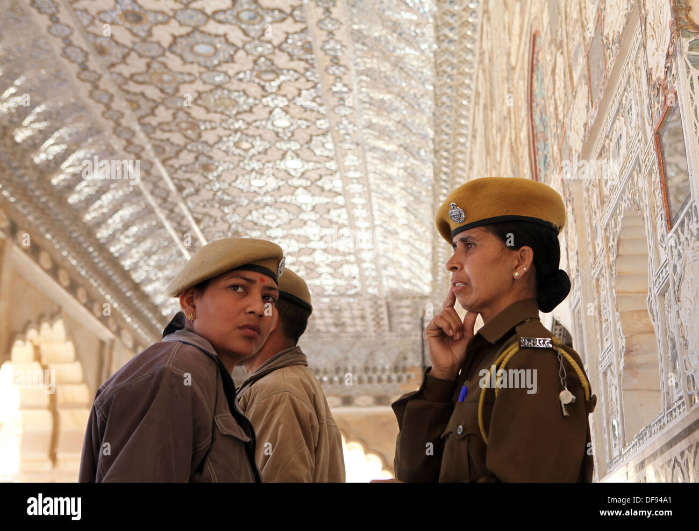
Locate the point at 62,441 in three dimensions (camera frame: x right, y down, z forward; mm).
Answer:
(-3692, 2263, 9930)

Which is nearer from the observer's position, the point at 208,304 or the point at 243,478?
the point at 243,478

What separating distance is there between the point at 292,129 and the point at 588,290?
6700 mm

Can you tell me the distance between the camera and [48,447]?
9766 millimetres

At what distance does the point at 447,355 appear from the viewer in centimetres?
172

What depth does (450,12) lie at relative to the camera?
7.30m

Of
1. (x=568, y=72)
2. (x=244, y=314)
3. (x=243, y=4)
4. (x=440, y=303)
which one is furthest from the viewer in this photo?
(x=440, y=303)

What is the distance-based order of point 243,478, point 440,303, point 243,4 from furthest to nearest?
point 440,303 → point 243,4 → point 243,478

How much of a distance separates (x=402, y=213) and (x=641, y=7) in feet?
29.6

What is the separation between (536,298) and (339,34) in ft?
21.4

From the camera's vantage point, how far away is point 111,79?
8.28 metres

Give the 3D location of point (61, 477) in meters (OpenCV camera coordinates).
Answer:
(-3.65, 2.69, 9.77)

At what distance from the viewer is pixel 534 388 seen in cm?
143

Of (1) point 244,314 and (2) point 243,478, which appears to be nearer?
(2) point 243,478

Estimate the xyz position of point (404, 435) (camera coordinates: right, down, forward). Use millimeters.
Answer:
(119, 370, 1682)

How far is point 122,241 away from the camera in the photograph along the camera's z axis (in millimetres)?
11055

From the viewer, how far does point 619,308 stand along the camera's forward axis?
2500 millimetres

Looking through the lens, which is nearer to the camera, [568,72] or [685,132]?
[685,132]

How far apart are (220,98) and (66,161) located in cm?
215

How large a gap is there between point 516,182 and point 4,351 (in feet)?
26.5

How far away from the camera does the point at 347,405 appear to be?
15.1 m

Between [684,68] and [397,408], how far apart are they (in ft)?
3.20

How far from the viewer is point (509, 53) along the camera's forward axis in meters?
5.08
